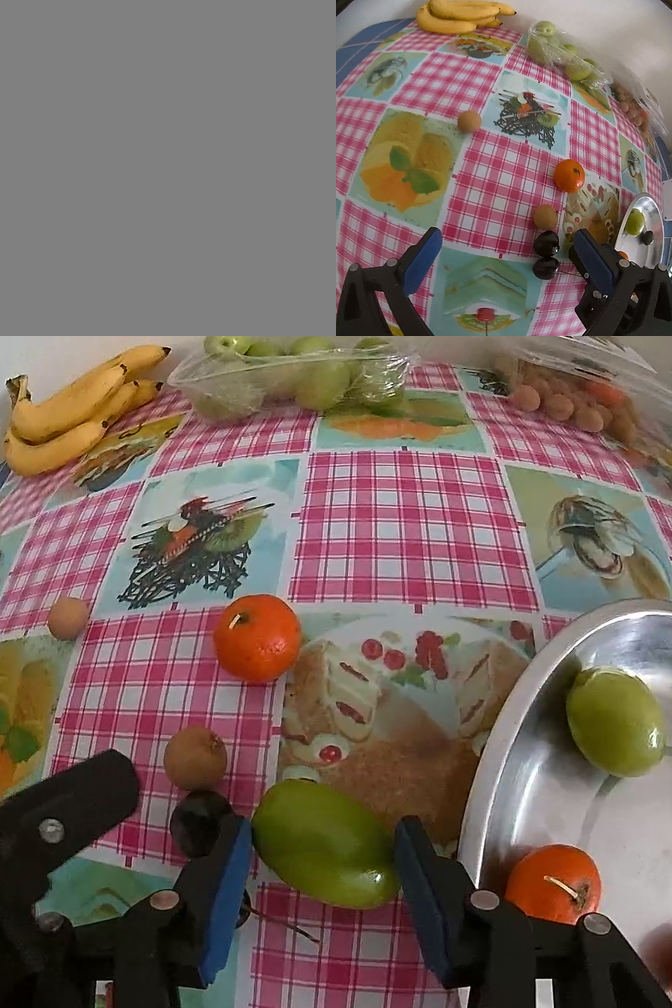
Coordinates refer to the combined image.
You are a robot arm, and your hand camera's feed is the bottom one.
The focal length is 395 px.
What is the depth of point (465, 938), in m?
0.07
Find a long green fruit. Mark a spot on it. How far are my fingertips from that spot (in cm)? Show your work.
Where the fingertips would meet: at (322, 833), depth ~ 12.9 cm
Long green fruit: at (327, 855), depth ~ 11.6 cm
Ahead = object depth - fingertip depth = 11.6 - 12.9 = -1.3 cm
Right of the fingertips ~ 0.2 cm
Down from the fingertips ~ 0.3 cm
Total distance = sqrt(ahead**2 + right**2 + down**2) = sqrt((-1.3)**2 + 0.2**2 + 0.3**2) = 1.3 cm
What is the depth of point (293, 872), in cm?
11.9
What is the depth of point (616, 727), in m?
0.12
